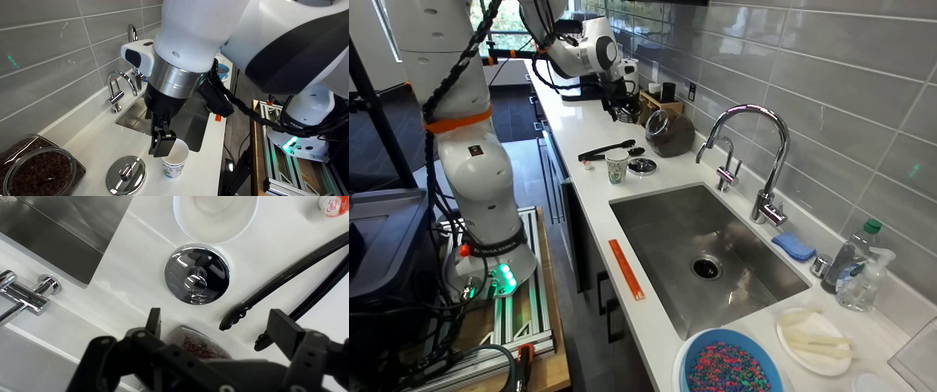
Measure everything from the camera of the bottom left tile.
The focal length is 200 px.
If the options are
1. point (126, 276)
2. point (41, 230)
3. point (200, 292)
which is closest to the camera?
point (200, 292)

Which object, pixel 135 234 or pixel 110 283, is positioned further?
pixel 110 283

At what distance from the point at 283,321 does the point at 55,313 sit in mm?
521

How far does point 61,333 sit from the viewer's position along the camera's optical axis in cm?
47.8

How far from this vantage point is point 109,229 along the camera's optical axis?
53.0 cm

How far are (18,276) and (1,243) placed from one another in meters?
0.083

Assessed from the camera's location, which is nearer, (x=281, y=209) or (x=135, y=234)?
(x=281, y=209)

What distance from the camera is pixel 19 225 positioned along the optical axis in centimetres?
48.9

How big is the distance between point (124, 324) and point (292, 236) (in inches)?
16.50

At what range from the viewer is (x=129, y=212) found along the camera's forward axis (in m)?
0.351

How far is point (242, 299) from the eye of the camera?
0.416 metres

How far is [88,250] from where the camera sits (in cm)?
54.6

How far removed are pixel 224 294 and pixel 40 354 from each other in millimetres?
417

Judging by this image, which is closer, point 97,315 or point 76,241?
point 97,315

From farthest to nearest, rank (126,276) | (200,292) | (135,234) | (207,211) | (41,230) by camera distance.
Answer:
(41,230) → (126,276) → (200,292) → (135,234) → (207,211)

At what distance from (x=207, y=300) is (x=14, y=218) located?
1.689 ft

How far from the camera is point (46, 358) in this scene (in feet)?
1.428

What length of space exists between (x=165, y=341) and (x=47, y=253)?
1.142ft

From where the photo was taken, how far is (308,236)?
1.068ft

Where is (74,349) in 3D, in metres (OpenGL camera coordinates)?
(-0.238, -0.129, -0.471)

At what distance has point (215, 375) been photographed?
7.5cm

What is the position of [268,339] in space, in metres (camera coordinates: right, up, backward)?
(0.199, -0.097, -0.433)

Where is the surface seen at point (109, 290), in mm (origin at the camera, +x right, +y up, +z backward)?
(-154, 9, -465)
